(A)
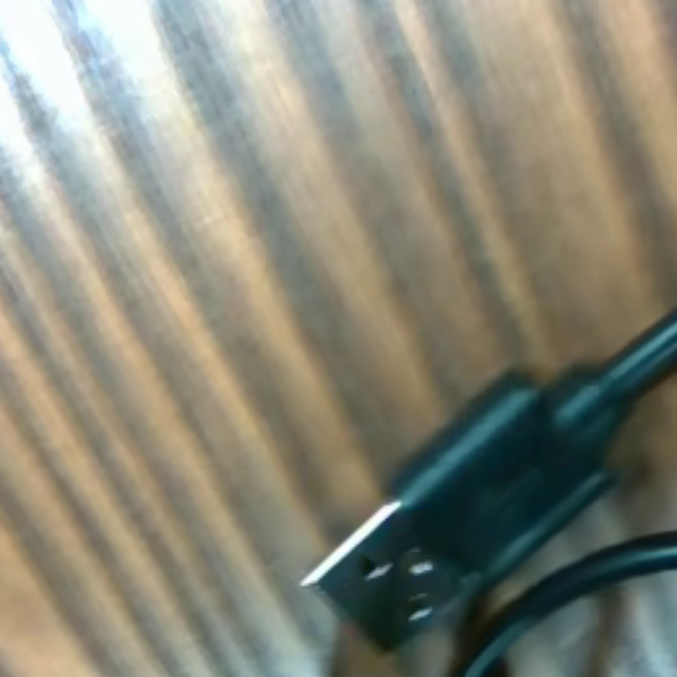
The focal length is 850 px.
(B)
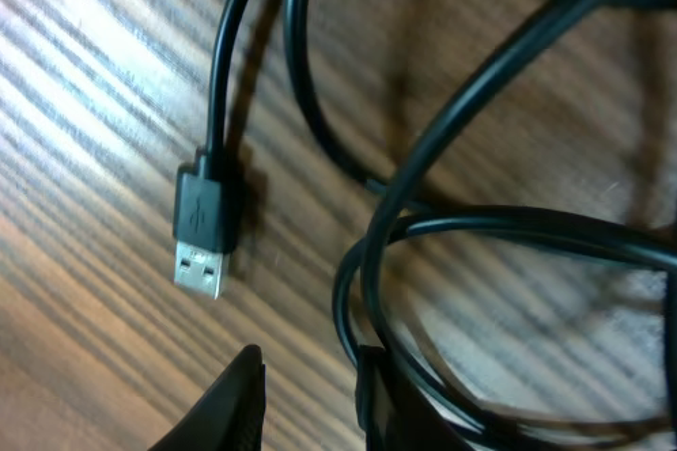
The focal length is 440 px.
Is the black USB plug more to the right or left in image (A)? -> right
